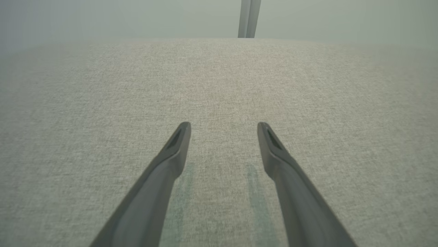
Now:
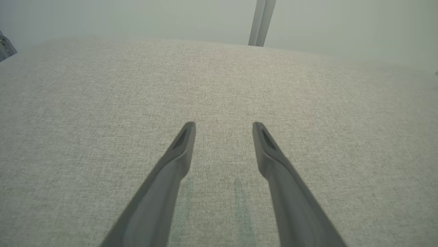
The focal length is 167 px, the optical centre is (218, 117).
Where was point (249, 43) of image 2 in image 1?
[238, 35]
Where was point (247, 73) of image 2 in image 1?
[233, 72]
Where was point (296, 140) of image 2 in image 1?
[297, 157]
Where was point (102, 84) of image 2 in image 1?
[55, 103]
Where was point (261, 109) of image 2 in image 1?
[251, 117]
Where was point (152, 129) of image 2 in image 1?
[108, 160]
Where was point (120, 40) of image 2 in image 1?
[86, 45]
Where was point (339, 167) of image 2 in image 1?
[354, 190]
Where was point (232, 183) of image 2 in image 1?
[212, 232]
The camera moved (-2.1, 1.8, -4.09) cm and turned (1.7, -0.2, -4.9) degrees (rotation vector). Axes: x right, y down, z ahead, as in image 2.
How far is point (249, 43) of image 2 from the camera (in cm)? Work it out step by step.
In image 1: (238, 35)
Lens distortion: small
Without the rotation = (238, 35) rotated by (-1.7, 0.2, 4.9) degrees = (245, 43)
Disparity in x = 245 - 249 = -4 px, too small to triangulate
Depth ≈ 67.7 cm
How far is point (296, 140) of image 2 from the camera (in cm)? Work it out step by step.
In image 1: (297, 157)
Lens distortion: small
Without the rotation = (297, 157) rotated by (-1.7, 0.2, 4.9) degrees = (294, 169)
Disparity in y = 169 - 140 = 29 px
Pixels from centre = 169 - 117 = 52 px
Depth = (focal length × move down - pixels from centre × move ahead) / disparity = (167 × 1.8 - 52 × (-4.09)) / 29 = (300.6 - (-212.68)) / 29 = 513.28 / 29 = 17.7 cm
